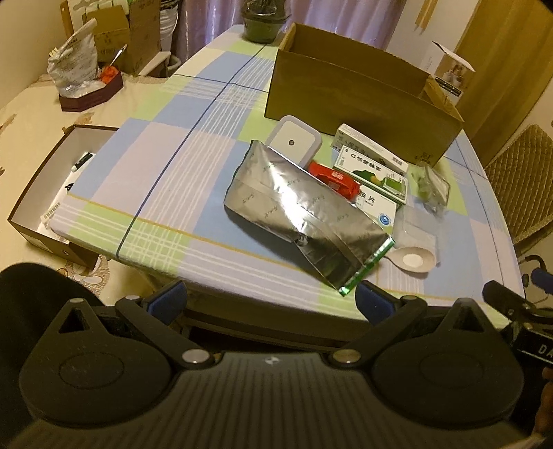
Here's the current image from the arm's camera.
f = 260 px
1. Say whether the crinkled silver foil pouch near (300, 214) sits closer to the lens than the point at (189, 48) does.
yes
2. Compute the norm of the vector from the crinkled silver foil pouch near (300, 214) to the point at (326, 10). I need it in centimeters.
~171.5 cm
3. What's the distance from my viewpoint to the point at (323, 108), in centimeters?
~40.1 cm
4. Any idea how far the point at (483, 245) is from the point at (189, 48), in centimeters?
~205.6 cm
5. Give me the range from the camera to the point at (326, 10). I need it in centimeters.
~124.2 cm
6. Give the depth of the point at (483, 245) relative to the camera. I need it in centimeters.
~38.6 cm
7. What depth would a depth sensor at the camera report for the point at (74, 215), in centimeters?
~26.2 cm
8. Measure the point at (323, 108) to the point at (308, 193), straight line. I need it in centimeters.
~20.6 cm
